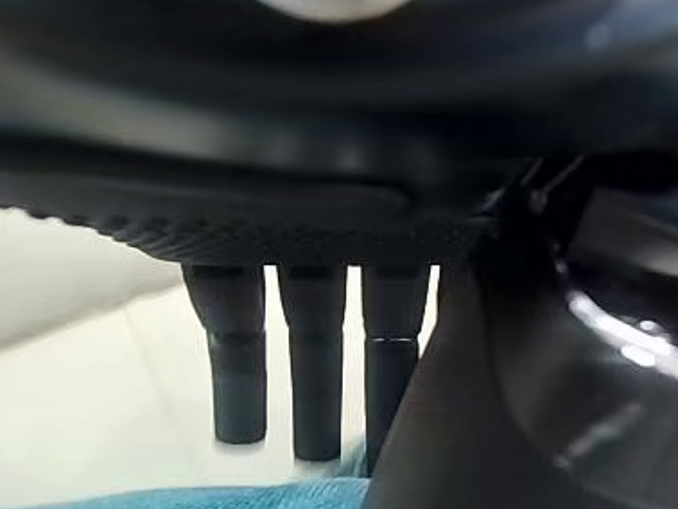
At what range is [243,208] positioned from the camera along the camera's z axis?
6.6 cm

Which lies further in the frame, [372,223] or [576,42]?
[372,223]

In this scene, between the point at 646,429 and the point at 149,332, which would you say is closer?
the point at 646,429

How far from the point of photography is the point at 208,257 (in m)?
0.092

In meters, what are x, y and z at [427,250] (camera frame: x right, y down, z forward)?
(0.012, -0.001, 0.076)

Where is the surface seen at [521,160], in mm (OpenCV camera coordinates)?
(19, -10, 58)

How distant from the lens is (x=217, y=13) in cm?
5.2

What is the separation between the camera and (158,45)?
0.182ft

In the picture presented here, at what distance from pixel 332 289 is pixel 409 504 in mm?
75

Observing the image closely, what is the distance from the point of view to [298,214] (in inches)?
2.64

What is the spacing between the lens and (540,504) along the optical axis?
0.198 ft

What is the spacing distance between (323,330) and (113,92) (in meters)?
0.096

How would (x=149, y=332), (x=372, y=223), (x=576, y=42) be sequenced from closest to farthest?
(x=576, y=42) < (x=372, y=223) < (x=149, y=332)

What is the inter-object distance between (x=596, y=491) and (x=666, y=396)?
0.53 inches

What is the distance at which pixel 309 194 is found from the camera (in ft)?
0.205

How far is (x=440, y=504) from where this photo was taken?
0.069 metres

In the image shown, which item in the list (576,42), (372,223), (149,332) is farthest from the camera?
(149,332)

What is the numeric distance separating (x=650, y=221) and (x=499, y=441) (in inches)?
1.22

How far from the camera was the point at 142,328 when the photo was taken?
14.73 inches

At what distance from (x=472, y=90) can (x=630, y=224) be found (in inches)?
1.02

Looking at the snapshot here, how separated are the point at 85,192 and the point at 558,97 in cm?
5.3

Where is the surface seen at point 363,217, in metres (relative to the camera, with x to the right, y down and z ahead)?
(0.003, -0.004, 0.067)
